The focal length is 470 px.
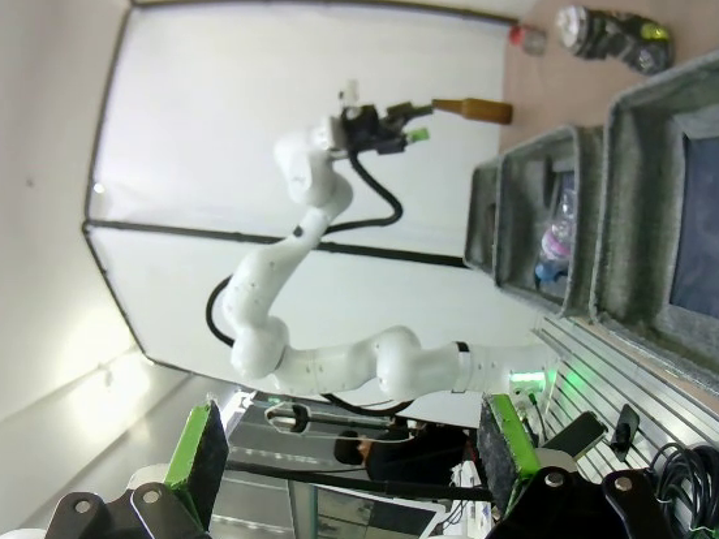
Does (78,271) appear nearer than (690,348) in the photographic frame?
No

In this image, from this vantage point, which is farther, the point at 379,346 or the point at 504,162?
the point at 379,346

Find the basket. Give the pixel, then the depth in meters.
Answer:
[631, 215], 0.404 meters

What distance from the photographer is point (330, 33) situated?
1.508 meters

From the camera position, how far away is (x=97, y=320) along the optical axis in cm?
214.8

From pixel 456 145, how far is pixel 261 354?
906mm

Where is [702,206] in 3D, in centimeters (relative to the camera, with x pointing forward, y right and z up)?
(35.0, 31.0, 5.8)

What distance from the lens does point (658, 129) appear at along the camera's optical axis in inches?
15.46

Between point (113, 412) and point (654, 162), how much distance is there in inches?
107.08

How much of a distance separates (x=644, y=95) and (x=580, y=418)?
1.698 feet

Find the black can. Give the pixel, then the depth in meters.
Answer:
(612, 34), 0.398 meters

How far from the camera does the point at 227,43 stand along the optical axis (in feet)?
4.958

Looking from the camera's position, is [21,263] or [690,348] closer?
[690,348]

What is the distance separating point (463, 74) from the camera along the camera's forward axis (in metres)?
1.493

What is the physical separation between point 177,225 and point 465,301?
102.4 cm

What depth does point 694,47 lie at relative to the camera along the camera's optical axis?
1.162 feet

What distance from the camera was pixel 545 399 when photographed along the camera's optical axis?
3.213 ft

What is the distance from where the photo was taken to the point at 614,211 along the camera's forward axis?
1.342ft

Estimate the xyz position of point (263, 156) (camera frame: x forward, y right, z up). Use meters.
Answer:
(1.535, -0.316, 0.375)
